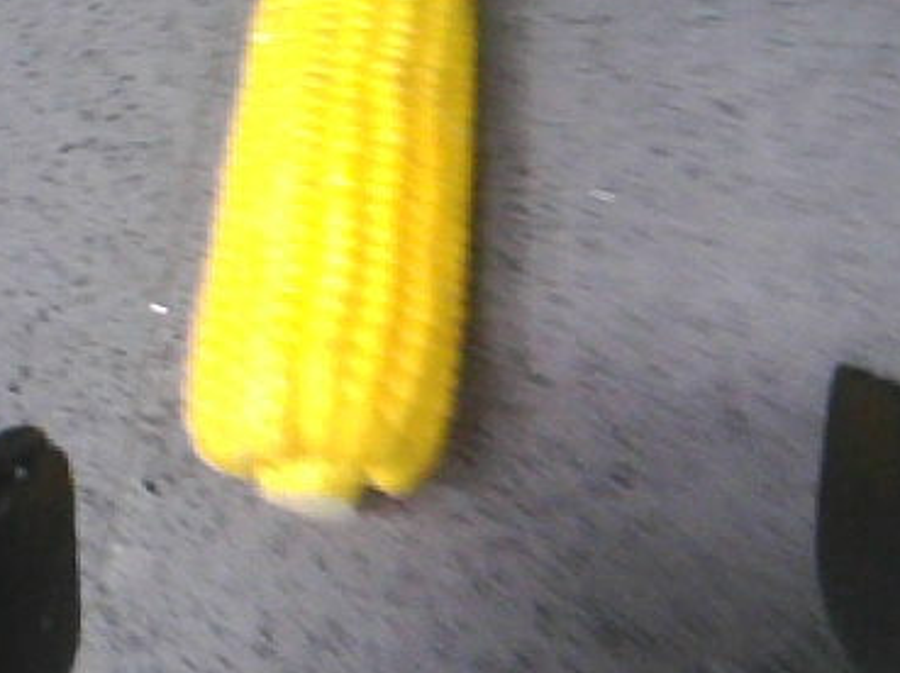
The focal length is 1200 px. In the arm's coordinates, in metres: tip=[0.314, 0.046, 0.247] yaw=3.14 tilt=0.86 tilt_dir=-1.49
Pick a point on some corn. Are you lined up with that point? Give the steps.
Corn: at (345, 132)
Going straight down, the gripper lands at: (528, 670)
Error right in the picture ~ -0.028 m
Error up in the picture ~ 0.091 m
Picture right, in the arm's axes = (cos(yaw), sin(yaw)) = (cos(3.14), sin(3.14)) = (-1.000, 0.002)
Picture up, in the arm's axes = (-sin(yaw), cos(yaw)) = (-0.002, -1.000)
Move = error right * picture right + error up * picture up = -0.028 * (-1.000, 0.002) + 0.091 * (-0.002, -1.000) = (0.028, -0.091) m
Target = tip + move = (0.314, 0.046) + (0.028, -0.091) = (0.342, -0.045) m
Length of the move = sqrt(0.028**2 + (-0.091)**2) = 0.095 m
Lined up (within 0.02 m)? 0.095 >= 0.02, so no
